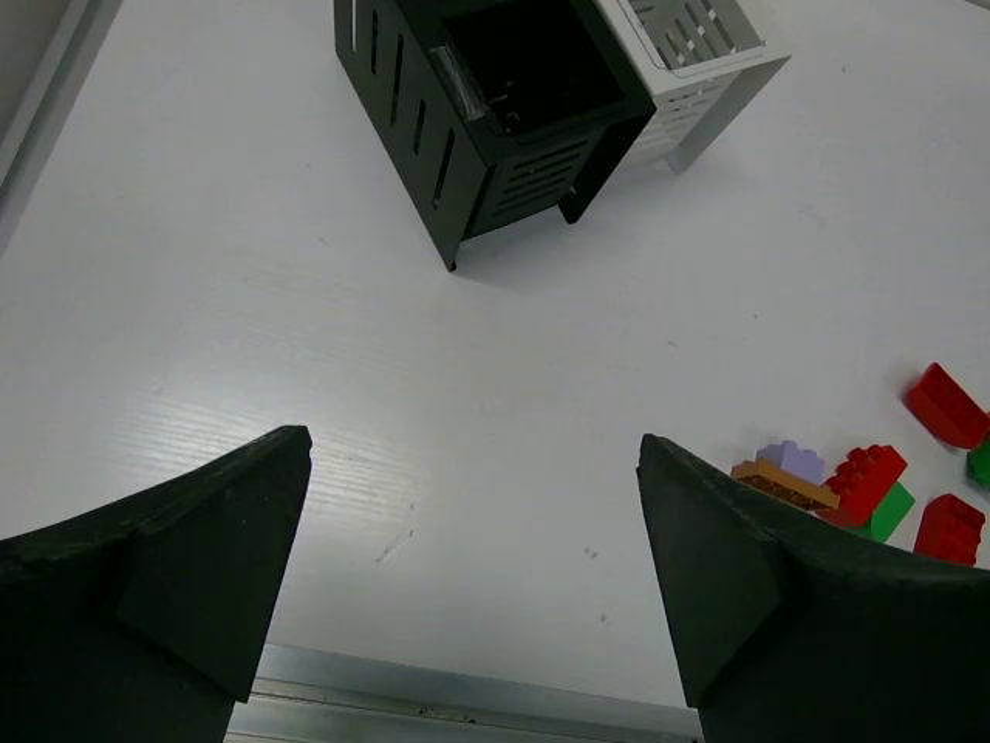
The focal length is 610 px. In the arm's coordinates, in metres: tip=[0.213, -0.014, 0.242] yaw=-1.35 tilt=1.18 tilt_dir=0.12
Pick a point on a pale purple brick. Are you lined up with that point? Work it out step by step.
Pale purple brick: pixel (795, 460)
Spot straight below the gripper: (395, 509)
Gap right in the image ≈ 0.261 m
Gap up in the image ≈ 0.036 m
Image right, in the arm's axes = (cos(yaw), sin(yaw)) = (cos(-1.35), sin(-1.35)) = (0.219, -0.976)
Image up, in the arm's axes = (-sin(yaw), cos(yaw)) = (0.976, 0.219)
Move = gap right × image right + gap up × image up = 0.261 × (0.219, -0.976) + 0.036 × (0.976, 0.219) = (0.092, -0.247) m
New position = tip + move = (0.213, -0.014) + (0.092, -0.247) = (0.305, -0.261) m
Distance to move = √(0.092² + (-0.247)²) = 0.264 m
Lined up (within 0.02 m)? 0.264 ≥ 0.02, so no
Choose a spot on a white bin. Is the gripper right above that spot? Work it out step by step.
White bin: pixel (696, 76)
Spot straight below the gripper: (395, 509)
Gap right in the image ≈ 0.143 m
Gap up in the image ≈ 0.231 m
Image right, in the arm's axes = (cos(yaw), sin(yaw)) = (cos(-1.35), sin(-1.35)) = (0.219, -0.976)
Image up, in the arm's axes = (-sin(yaw), cos(yaw)) = (0.976, 0.219)
Move = gap right × image right + gap up × image up = 0.143 × (0.219, -0.976) + 0.231 × (0.976, 0.219) = (0.257, -0.089) m
New position = tip + move = (0.213, -0.014) + (0.257, -0.089) = (0.470, -0.103) m
Distance to move = √(0.257² + (-0.089)²) = 0.272 m
Lined up (within 0.02 m)? 0.272 ≥ 0.02, so no
